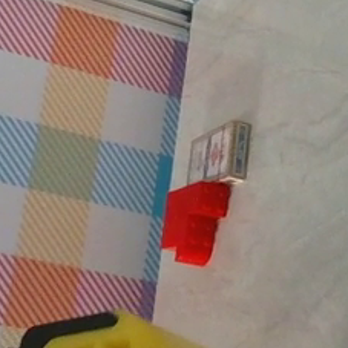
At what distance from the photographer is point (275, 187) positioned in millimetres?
556

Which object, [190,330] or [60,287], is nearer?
[190,330]

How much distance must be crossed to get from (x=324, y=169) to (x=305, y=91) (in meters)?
0.082

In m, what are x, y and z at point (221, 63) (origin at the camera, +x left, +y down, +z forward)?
(-0.050, -0.123, 0.707)

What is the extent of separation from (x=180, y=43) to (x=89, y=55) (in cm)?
14.1

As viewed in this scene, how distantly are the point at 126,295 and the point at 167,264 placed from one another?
104 mm

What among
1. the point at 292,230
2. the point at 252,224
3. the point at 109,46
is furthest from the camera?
the point at 109,46

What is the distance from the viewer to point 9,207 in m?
0.735

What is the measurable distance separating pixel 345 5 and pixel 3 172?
1.411ft

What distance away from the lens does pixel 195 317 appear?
0.622 meters

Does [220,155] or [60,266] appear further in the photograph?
[60,266]

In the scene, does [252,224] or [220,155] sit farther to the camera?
[220,155]

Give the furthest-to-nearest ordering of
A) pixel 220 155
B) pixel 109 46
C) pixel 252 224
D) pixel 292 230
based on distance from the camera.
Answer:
1. pixel 109 46
2. pixel 220 155
3. pixel 252 224
4. pixel 292 230

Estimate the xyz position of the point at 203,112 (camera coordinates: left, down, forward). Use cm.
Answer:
(-3.1, -7.0, 71.9)

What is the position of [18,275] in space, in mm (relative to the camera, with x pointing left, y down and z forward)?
(191, 125, 723)

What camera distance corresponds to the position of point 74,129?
2.606 feet

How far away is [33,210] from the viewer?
74.8 cm

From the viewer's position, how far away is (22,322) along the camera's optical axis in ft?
2.342

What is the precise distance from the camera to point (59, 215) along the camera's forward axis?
2.500 feet

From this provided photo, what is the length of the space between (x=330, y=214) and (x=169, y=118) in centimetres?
41.3

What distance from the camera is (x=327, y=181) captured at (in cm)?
49.4

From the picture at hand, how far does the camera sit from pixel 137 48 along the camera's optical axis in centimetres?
86.0

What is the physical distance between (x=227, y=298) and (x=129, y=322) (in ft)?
1.358
